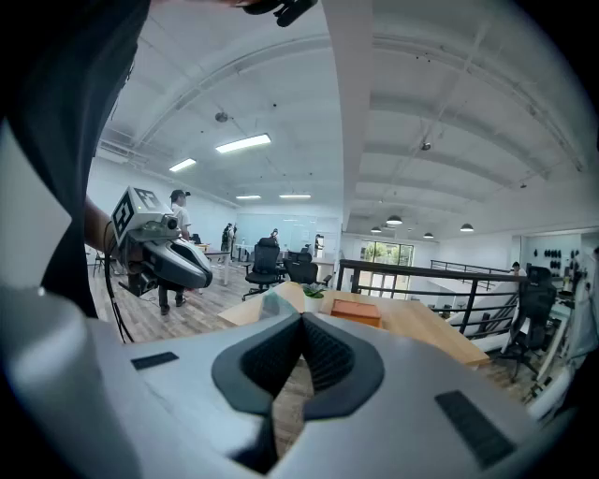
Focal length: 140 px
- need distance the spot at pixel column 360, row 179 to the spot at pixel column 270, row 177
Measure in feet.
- approximately 10.6 feet
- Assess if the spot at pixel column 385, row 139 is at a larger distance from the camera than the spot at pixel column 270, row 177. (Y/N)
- N
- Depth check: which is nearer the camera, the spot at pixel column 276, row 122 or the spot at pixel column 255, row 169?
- the spot at pixel column 276, row 122
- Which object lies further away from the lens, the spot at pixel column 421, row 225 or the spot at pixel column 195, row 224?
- the spot at pixel column 421, row 225
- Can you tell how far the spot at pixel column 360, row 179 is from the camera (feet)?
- approximately 14.3 feet
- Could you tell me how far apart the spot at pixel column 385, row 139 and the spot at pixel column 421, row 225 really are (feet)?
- approximately 16.1 feet
